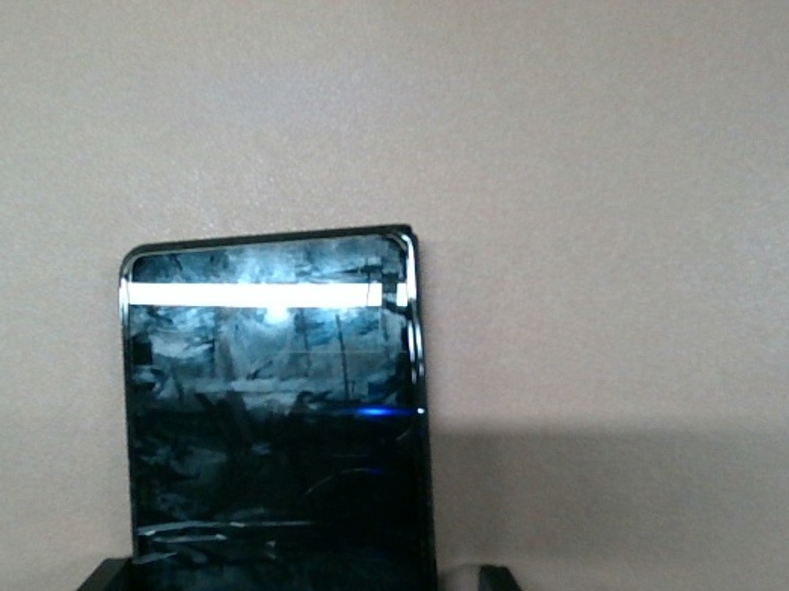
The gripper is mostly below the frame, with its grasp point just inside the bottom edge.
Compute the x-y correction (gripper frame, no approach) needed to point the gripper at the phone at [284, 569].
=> Jog 0.2 inches left and 0.5 inches up.
